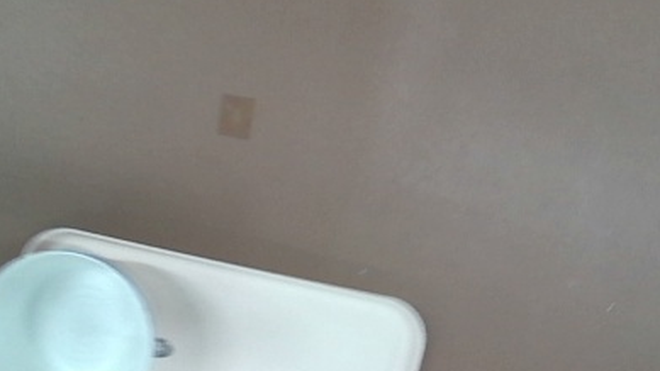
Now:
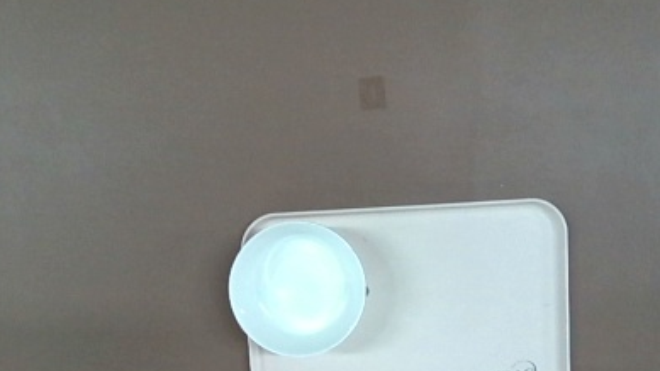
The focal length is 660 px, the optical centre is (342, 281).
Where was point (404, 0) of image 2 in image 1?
[305, 13]
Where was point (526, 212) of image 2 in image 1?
[383, 312]
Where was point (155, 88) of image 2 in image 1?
out of view
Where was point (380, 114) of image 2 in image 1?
[239, 144]
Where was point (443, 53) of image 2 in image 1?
[336, 93]
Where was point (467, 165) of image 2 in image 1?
[328, 235]
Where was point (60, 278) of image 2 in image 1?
out of view
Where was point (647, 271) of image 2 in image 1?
out of view
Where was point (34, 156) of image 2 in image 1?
out of view
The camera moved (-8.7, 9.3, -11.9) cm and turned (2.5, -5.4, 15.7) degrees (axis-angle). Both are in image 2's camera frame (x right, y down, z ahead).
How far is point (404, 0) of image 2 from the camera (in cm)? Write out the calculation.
Match in image 1: (305, 13)
Lens distortion: small
Corrected for the turn = (305, 13) rotated by (-2.5, 5.4, -15.7) degrees = (301, 58)
Disparity in x = 301 - 404 = -103 px
Pixels from centre = 301 - 342 = -41 px
Depth = (focal length * move right - pixels from centre * move ahead) / disparity = (660 * (-8.7) - (-41) * (-11.9)) / (-103) = (-5742 - 487.9) / (-103) = -6229.9 / (-103) = 60.5 cm
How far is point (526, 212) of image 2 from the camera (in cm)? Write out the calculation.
Match in image 1: (383, 312)
Lens distortion: small
Corrected for the turn = (383, 312) rotated by (-2.5, 5.4, -15.7) degrees = (456, 320)
Disparity in y = 320 - 212 = 108 px
Pixels from centre = 320 - 281 = 39 px
Depth = (focal length * move down - pixels from centre * move ahead) / disparity = (660 * 9.3 - 39 * (-11.9)) / 108 = (6138 - (-464.1)) / 108 = 6602.1 / 108 = 61.1 cm
